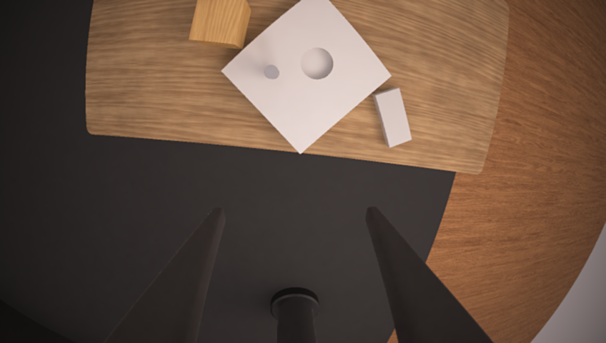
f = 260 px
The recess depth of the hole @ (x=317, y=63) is 10mm.
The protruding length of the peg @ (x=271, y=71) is 54mm.
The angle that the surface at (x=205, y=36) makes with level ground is 0 degrees.
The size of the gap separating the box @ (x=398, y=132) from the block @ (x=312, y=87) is 8mm.
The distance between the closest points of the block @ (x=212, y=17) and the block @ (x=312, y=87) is 5mm.
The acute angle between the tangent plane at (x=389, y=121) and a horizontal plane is 0 degrees.
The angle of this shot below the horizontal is 70 degrees.
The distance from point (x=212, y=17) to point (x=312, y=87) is 141mm.
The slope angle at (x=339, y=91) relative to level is 0 degrees.
